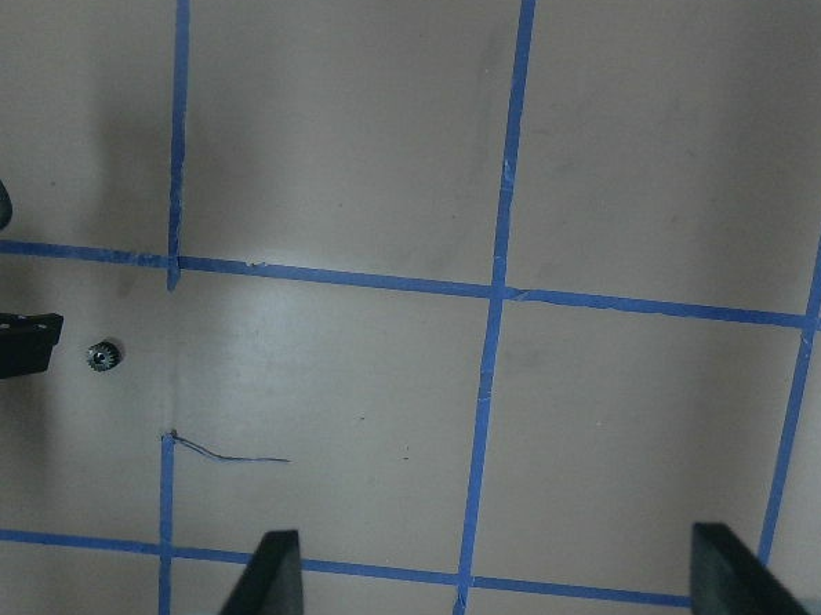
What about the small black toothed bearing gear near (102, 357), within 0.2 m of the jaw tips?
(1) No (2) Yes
1
